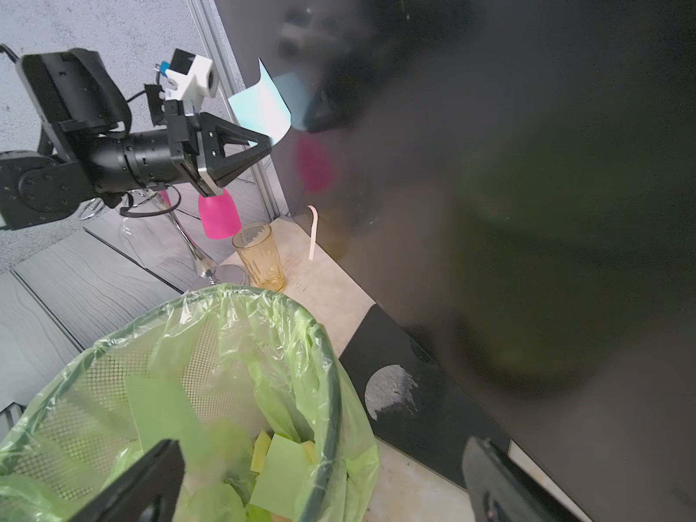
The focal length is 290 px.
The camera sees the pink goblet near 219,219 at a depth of 583 mm.
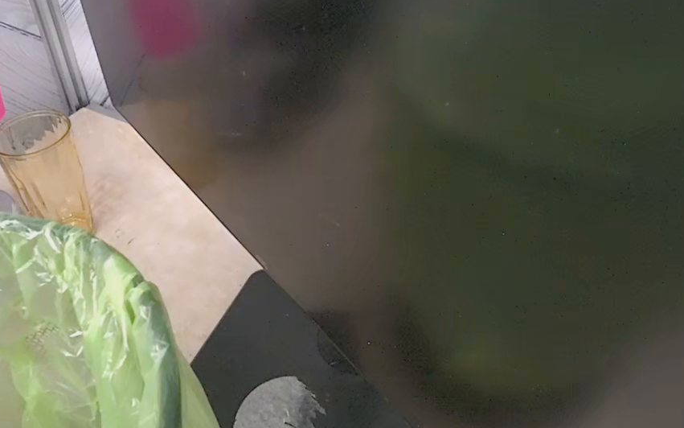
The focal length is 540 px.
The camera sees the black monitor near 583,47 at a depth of 125 mm.
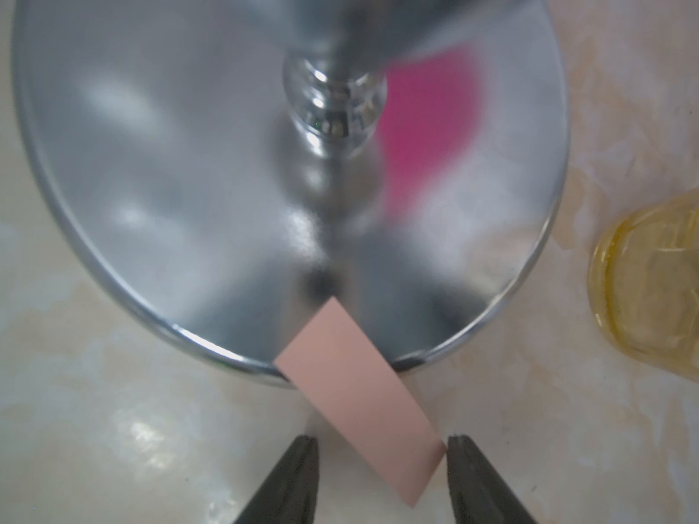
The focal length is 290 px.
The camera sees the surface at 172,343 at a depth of 84 mm.
